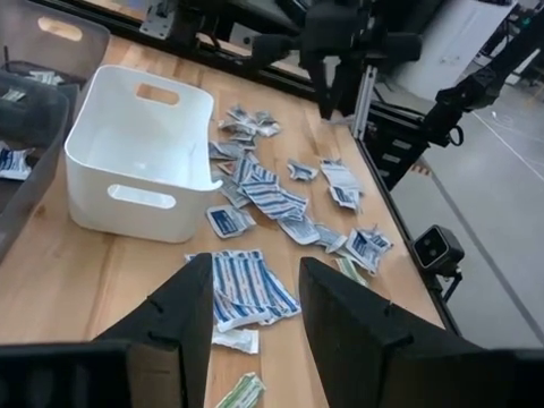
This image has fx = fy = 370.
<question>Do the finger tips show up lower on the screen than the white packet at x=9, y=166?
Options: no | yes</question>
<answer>yes</answer>
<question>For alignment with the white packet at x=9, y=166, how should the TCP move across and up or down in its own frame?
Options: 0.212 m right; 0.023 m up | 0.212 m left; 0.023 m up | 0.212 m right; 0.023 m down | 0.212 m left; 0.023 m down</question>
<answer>0.212 m left; 0.023 m down</answer>
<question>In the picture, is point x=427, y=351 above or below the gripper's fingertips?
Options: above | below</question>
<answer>below</answer>
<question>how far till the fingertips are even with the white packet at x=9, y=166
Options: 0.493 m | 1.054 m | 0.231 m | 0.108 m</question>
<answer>0.231 m</answer>
